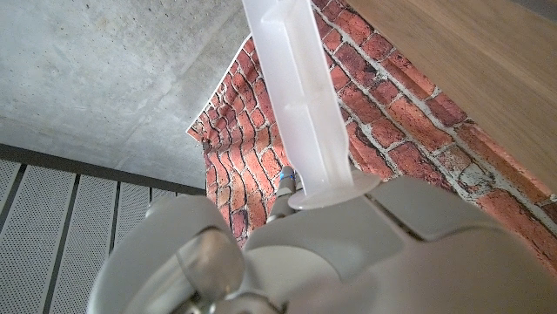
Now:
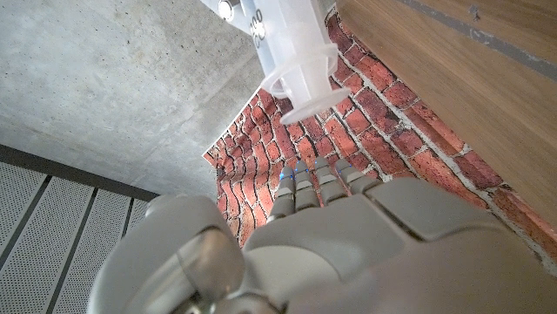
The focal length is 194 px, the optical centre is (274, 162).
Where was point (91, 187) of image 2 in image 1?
[73, 174]
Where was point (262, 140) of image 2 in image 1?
[245, 109]
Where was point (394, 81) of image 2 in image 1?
[372, 33]
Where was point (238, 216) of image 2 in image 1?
[227, 185]
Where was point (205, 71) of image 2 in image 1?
[179, 38]
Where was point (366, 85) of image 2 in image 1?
[345, 40]
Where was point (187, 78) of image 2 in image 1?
[160, 46]
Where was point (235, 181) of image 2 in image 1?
[222, 152]
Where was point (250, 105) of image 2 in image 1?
[230, 73]
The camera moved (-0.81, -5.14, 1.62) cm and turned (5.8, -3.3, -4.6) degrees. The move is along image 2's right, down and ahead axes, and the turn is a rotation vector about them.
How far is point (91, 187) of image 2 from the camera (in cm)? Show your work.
Same point in image 1: (73, 174)
Lens distortion: small
With the camera's turn undone = (73, 174) rotated by (-5.8, 3.3, 4.6) degrees = (93, 178)
Shift in y = 178 − 187 = -9 px, too small to triangulate
Depth ≈ 115.3 cm
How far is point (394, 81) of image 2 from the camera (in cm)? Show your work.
Same point in image 1: (372, 33)
Lens distortion: small, but non-square pixels can throw off triangulation
Depth ≈ 63.6 cm
